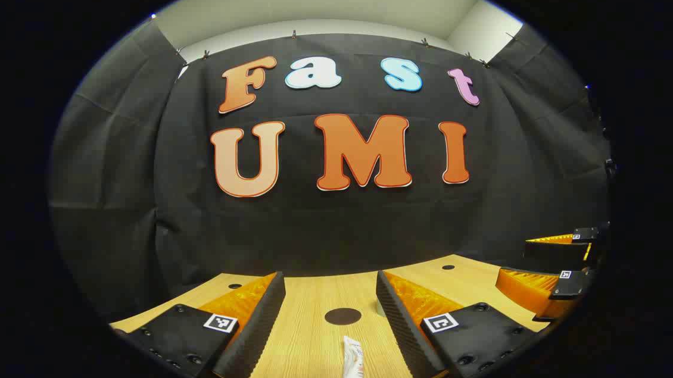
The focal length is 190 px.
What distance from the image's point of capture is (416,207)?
2.256 feet

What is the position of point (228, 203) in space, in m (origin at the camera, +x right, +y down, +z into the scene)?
(-0.407, 0.060, 0.639)

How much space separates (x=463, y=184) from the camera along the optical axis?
2.225 feet

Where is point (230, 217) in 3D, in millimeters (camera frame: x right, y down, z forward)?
(-404, 123, 638)

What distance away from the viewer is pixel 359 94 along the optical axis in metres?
0.655

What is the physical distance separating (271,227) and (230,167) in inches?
11.80

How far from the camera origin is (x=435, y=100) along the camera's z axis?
2.216 feet

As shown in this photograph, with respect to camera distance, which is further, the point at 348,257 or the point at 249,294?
the point at 348,257

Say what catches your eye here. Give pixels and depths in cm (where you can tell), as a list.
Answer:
- dark round coaster [342, 316]: 35.5 cm
- wooden desktop [306, 343]
- white toothpaste tube [352, 362]

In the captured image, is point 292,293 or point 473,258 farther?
point 473,258

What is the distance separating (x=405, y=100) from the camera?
66.8cm

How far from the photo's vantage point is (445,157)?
2.271 ft

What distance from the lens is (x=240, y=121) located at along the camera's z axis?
635 millimetres

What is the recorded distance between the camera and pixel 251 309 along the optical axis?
0.082 m

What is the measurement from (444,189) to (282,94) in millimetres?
776

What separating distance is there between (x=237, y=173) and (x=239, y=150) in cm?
9.8

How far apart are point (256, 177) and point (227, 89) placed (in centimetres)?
48.1

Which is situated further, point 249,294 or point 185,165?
point 185,165
